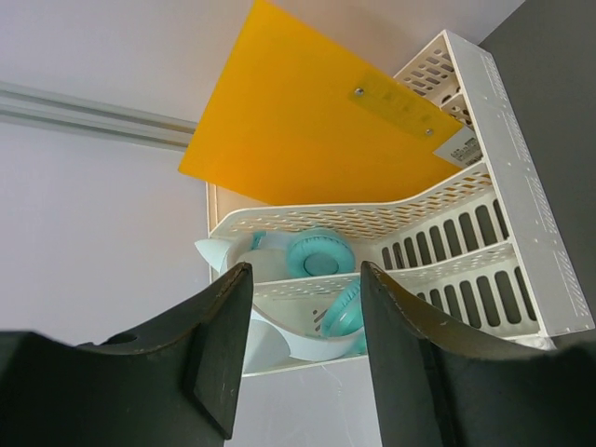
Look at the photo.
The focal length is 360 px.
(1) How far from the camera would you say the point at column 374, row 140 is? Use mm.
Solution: 374 millimeters
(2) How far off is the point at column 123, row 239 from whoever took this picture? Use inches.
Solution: 16.0 inches
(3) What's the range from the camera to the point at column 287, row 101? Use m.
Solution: 0.343 meters
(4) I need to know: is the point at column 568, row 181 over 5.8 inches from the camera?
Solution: Yes
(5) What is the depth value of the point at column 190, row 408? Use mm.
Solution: 73 millimeters
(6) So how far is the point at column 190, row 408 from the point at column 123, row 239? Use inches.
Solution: 14.9 inches
